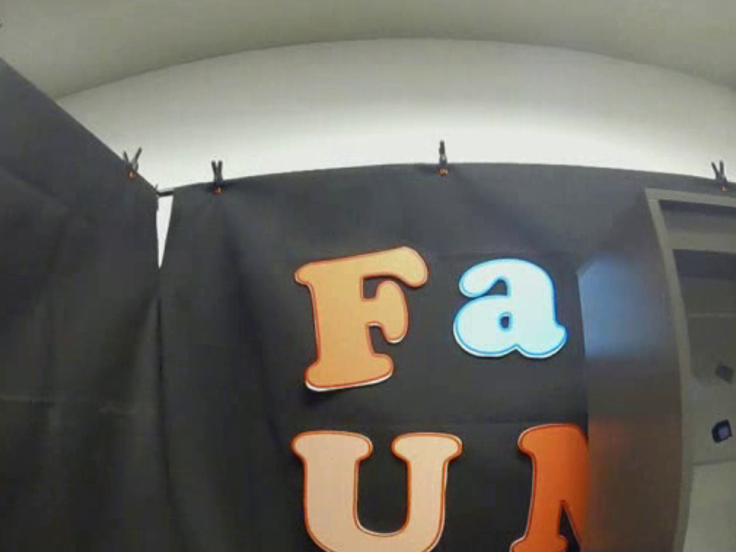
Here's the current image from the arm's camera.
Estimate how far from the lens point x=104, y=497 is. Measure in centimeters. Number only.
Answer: 63.5
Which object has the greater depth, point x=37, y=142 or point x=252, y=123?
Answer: point x=252, y=123
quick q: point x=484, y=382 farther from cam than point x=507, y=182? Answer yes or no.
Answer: No
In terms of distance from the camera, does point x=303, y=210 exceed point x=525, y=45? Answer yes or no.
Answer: No
